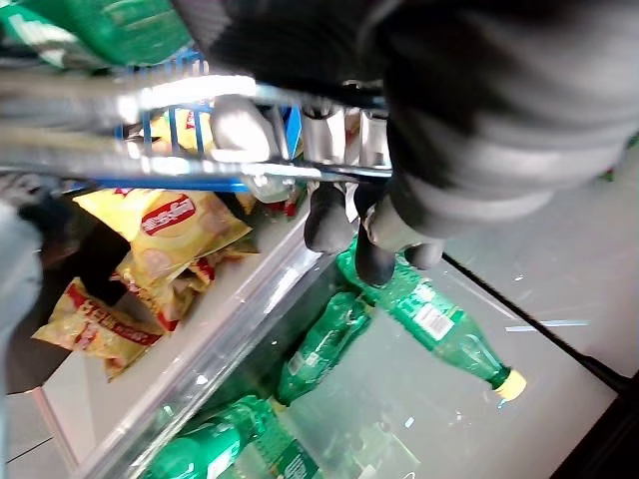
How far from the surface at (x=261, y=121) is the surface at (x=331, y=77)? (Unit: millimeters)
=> 28
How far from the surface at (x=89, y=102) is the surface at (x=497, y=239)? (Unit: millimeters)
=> 503
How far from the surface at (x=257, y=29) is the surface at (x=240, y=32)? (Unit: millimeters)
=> 4
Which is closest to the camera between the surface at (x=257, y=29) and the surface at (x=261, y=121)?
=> surface at (x=257, y=29)
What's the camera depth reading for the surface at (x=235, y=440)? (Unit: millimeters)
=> 317
